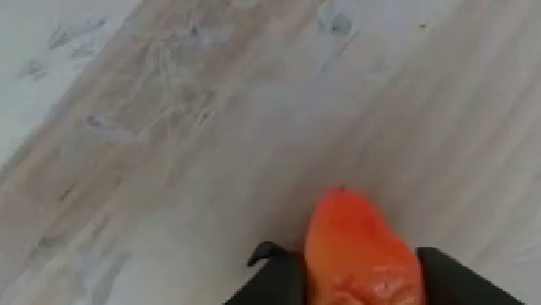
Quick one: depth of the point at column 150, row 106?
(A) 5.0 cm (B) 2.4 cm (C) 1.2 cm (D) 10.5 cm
D

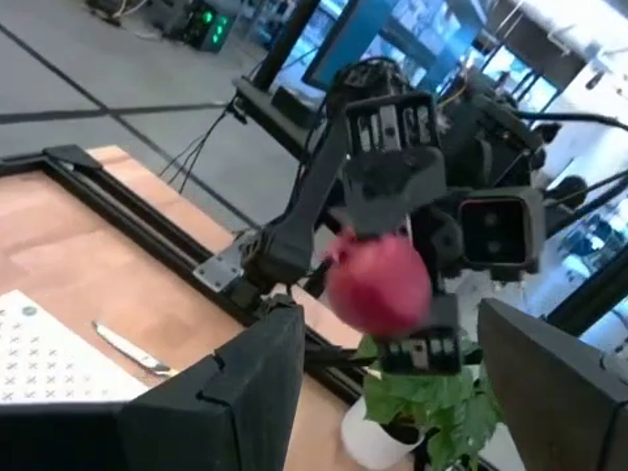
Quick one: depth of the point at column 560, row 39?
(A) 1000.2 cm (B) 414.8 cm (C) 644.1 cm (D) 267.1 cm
B

